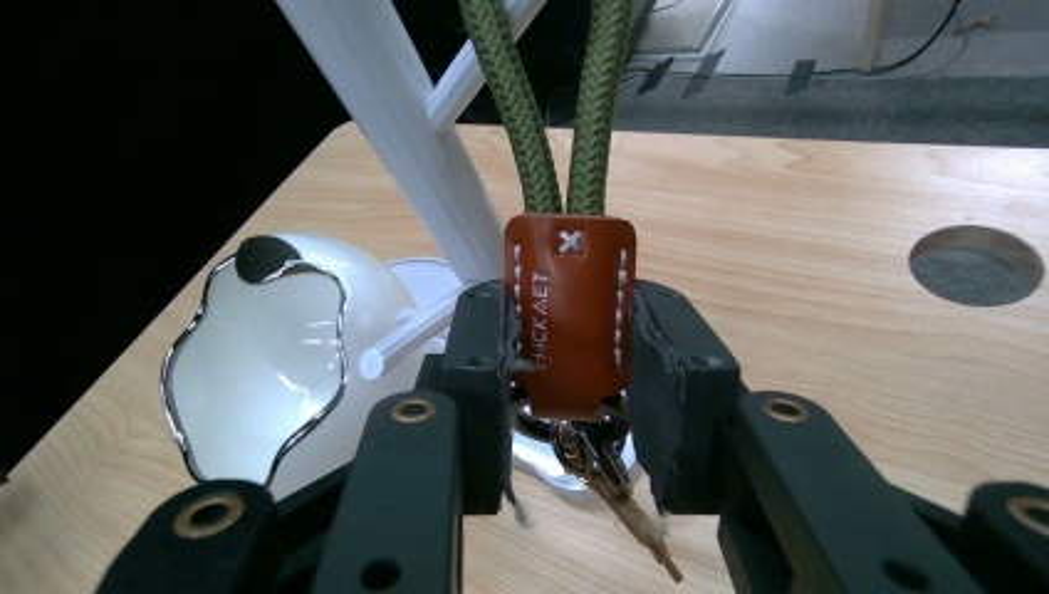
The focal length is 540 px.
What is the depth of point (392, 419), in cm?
6.9
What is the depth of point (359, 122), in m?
0.12
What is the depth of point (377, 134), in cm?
12.4
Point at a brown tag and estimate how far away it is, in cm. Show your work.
Pixel: (570, 251)
Endpoints: (570, 216), (570, 419)
Span in pixels = 419 - 216 = 203 px
Physical span ≈ 3.4 cm
Depth = focal length × physical span / span in pixels = 540 × 3.4 / 203 = 9.0 cm
